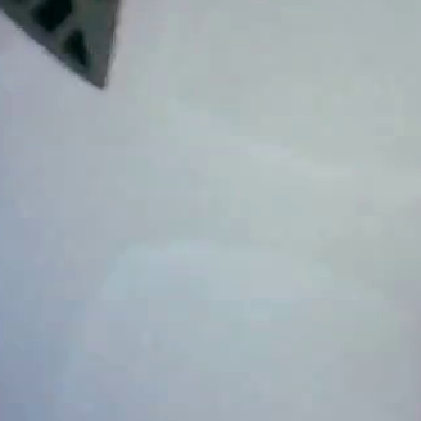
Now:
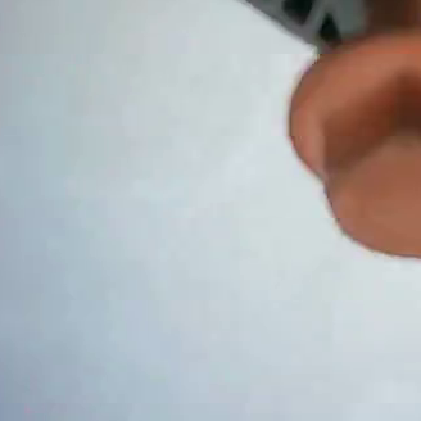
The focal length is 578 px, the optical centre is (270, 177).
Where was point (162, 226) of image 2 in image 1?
[395, 146]
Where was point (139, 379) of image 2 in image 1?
[337, 303]
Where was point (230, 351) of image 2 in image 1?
out of view
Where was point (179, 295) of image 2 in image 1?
[396, 220]
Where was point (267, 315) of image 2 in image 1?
out of view
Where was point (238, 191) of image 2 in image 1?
out of view
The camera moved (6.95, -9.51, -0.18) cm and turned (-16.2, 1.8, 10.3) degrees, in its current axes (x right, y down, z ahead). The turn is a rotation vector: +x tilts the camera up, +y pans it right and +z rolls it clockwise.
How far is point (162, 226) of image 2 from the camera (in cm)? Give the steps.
Same point in image 1: (395, 146)
Lens distortion: small
Without the rotation = (395, 146) rotated by (16.2, -1.8, -10.3) degrees = (360, -46)
Parallax in y = -46 − 226 = -272 px
Pixels from centre = -46 − 177 = -223 px
Depth = (focal length × move down − pixels from centre × move ahead) ÷ parallax = (578 × (-9.51) − (-223) × (-0.18)) ÷ (-272) = (-5496.78 − 40.14) ÷ (-272) = -5536.92 ÷ (-272) = 20.4 cm
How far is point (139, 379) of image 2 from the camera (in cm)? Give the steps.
Same point in image 1: (337, 303)
Lens distortion: small
Without the rotation = (337, 303) rotated by (16.2, -1.8, -10.3) degrees = (324, 126)
Parallax in y = 126 − 379 = -253 px
Pixels from centre = 126 − 177 = -51 px
Depth = (focal length × move down − pixels from centre × move ahead) ÷ parallax = (578 × (-9.51) − (-51) × (-0.18)) ÷ (-253) = (-5496.78 − 9.18) ÷ (-253) = -5505.96 ÷ (-253) = 21.8 cm
